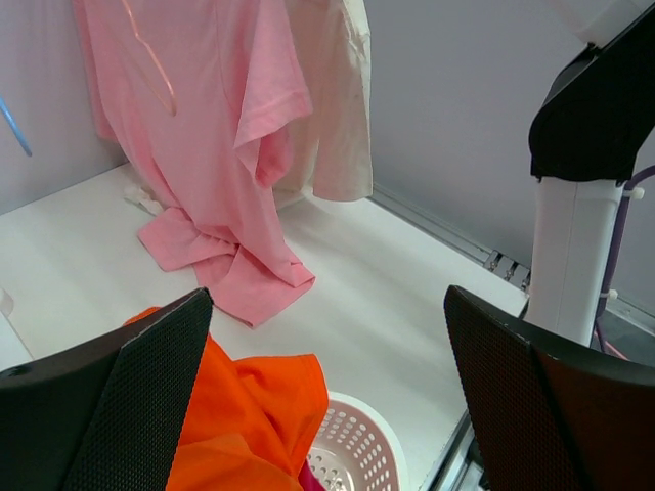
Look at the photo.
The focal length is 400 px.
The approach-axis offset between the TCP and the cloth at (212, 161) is 14.1 inches.
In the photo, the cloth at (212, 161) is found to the left of the gripper.
